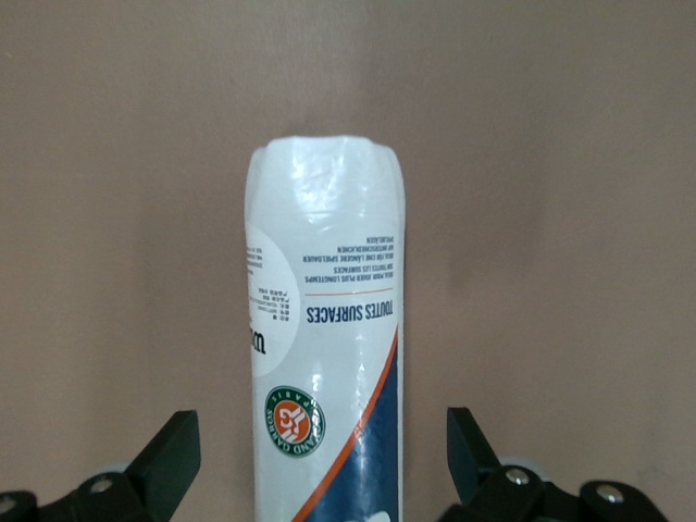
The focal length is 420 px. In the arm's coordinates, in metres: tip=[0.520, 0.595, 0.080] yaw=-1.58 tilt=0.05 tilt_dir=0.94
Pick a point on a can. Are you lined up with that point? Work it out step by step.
Can: at (326, 359)
Where the gripper would land: (323, 411)
Offset right in the picture ≈ 0.002 m
Offset up in the picture ≈ 0.020 m
Picture right, in the arm's axes = (cos(yaw), sin(yaw)) = (cos(-1.58), sin(-1.58)) = (-0.009, -1.000)
Picture up, in the arm's axes = (-sin(yaw), cos(yaw)) = (1.000, -0.009)
Move = offset right · picture right + offset up · picture up = 0.002 · (-0.009, -1.000) + 0.020 · (1.000, -0.009) = (0.020, -0.002) m
Target = tip + move = (0.520, 0.595) + (0.020, -0.002) = (0.540, 0.593) m
Distance to move = √(0.020² + (-0.002)²) = 0.02010 m
Lined up (within 0.02 m)? 0.02010 ≥ 0.02, so no
